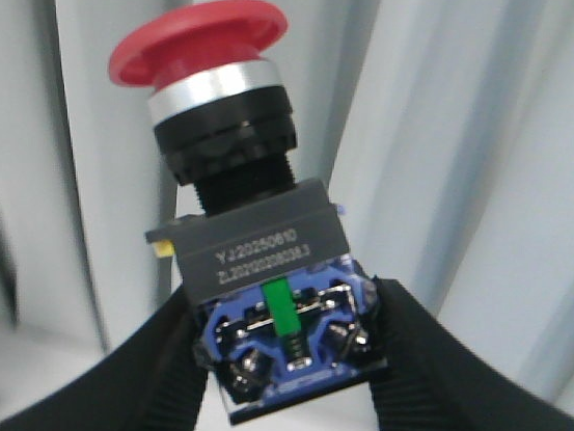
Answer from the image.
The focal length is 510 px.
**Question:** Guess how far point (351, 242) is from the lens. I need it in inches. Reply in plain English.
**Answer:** 15.7 in.

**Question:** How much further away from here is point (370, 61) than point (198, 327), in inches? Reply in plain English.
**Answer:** Close to 8.9 in.

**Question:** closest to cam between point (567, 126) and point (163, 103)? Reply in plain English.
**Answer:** Point (163, 103) is closer to the camera.

